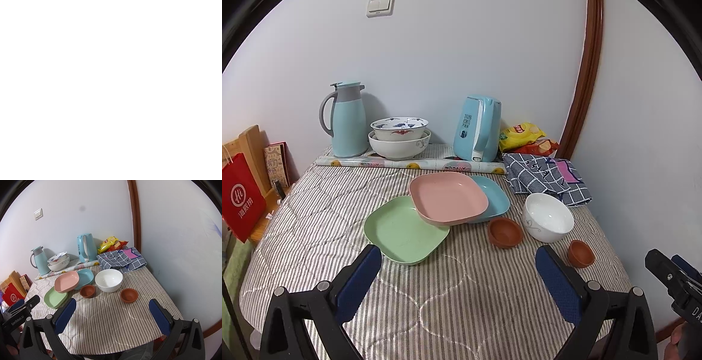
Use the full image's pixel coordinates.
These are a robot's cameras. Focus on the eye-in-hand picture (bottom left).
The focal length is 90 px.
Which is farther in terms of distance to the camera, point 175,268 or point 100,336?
point 175,268

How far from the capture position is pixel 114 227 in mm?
634

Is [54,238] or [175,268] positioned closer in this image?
[175,268]

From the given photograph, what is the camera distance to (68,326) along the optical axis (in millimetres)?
253

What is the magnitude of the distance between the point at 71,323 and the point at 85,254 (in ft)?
1.317

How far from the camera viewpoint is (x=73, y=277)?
0.431 metres

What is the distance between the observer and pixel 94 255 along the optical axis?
1.920 feet

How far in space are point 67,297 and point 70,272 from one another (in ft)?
0.463

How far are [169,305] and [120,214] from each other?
70.8cm

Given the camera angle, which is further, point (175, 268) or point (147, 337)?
point (175, 268)

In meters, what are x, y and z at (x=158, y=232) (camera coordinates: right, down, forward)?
(0.285, -0.263, 0.439)

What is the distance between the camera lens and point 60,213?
0.451 meters

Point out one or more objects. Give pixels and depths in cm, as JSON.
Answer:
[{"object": "white bowl", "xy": [108, 280], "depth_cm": 41.1}, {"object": "brown bowls", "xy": [87, 290], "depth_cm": 38.2}]

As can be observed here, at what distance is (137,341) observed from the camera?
0.201 m

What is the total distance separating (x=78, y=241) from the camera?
20.60 inches

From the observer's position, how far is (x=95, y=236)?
64.6 cm

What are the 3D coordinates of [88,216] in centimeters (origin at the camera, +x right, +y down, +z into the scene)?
(-18.7, -45.8, 53.4)

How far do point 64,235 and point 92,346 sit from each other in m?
0.747
